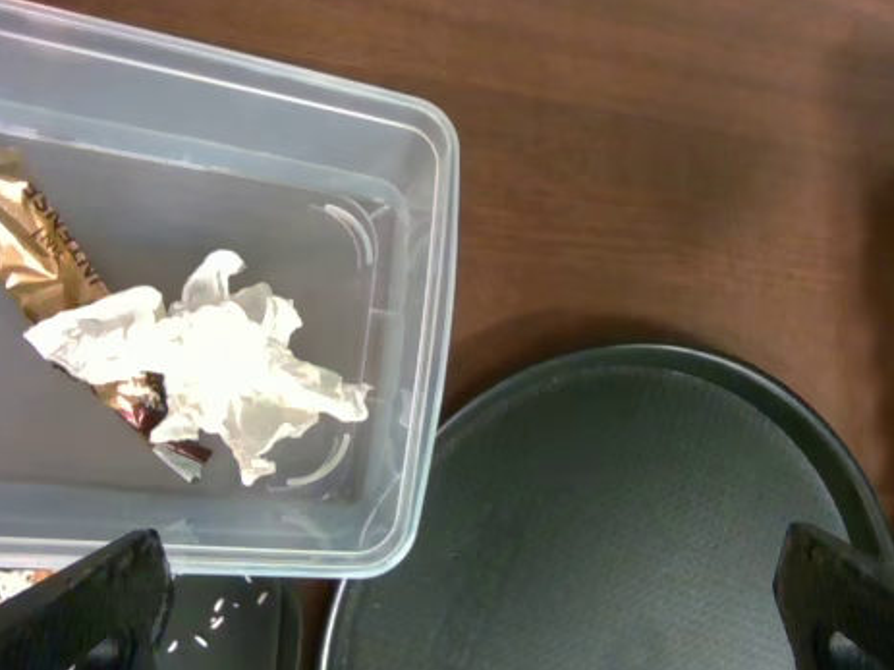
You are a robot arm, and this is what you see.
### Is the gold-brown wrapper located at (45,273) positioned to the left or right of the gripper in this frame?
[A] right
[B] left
B

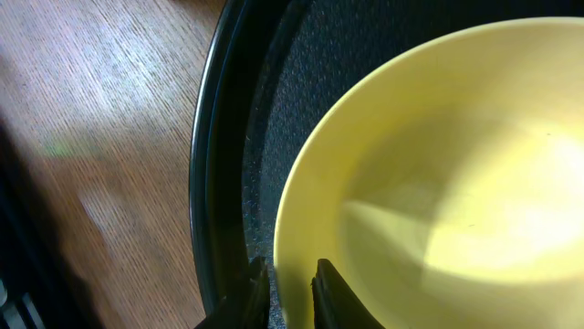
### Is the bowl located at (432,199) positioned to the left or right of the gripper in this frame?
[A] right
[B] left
A

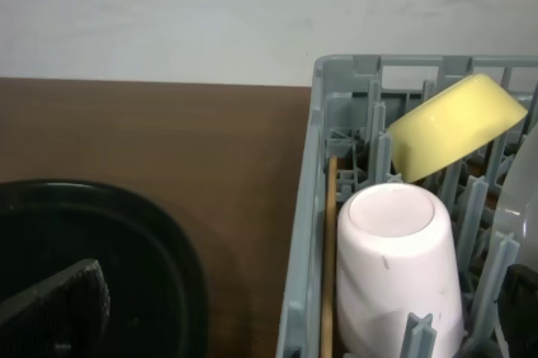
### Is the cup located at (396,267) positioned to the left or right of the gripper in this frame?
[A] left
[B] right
B

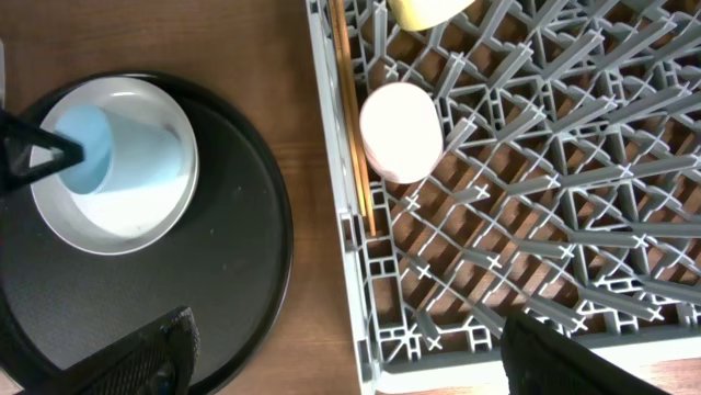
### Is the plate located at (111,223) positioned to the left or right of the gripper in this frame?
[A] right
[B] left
B

